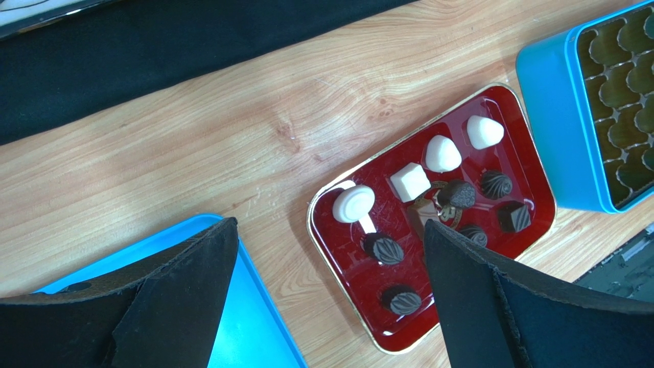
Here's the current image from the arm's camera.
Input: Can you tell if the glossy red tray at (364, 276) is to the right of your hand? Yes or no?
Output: Yes
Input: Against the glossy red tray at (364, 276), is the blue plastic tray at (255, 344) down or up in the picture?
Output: Down
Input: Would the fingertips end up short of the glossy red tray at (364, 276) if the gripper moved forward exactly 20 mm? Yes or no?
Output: Yes
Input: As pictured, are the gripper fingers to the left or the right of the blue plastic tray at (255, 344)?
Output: Right
